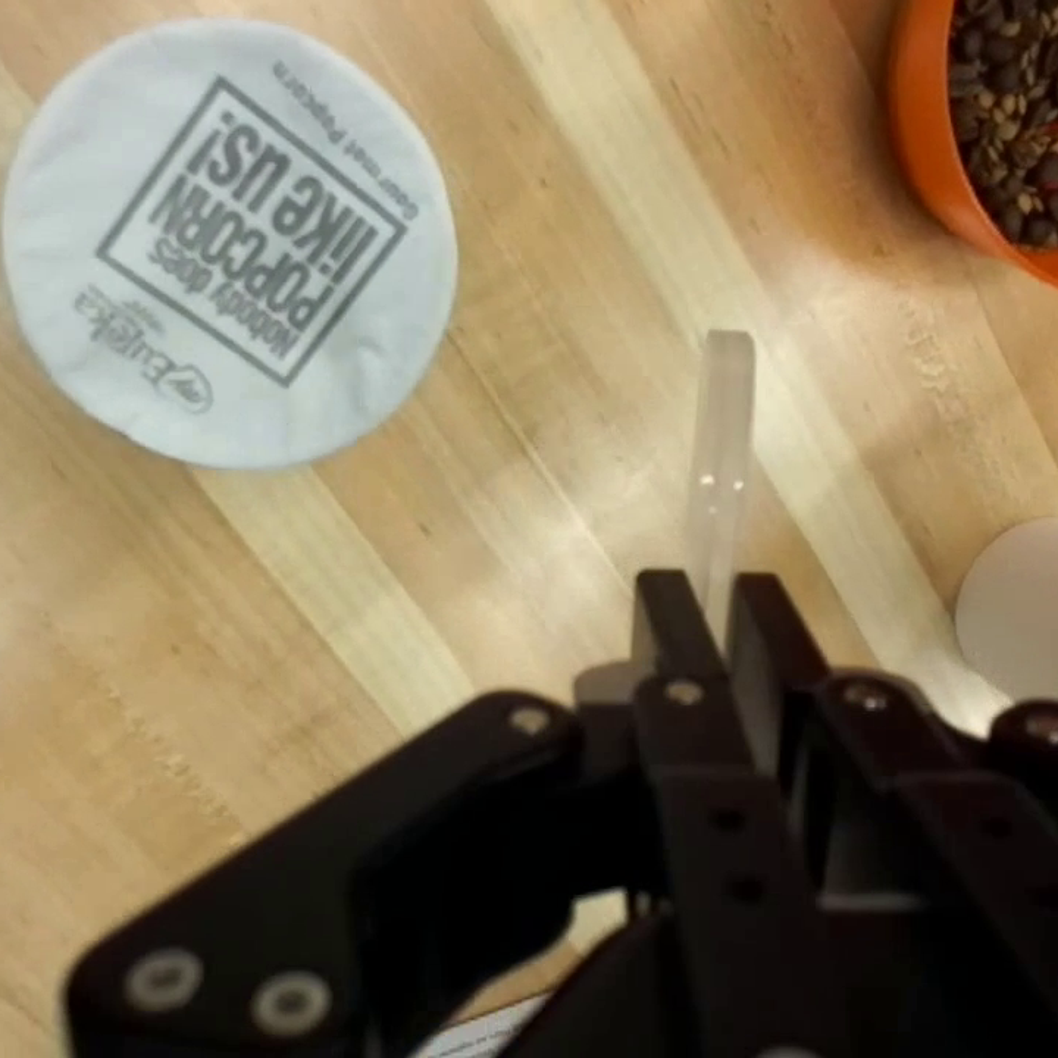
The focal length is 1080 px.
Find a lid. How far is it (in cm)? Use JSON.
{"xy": [231, 232], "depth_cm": 18.3}
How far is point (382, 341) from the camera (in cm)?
19.6
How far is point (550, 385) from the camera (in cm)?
29.7
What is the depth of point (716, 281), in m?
0.299
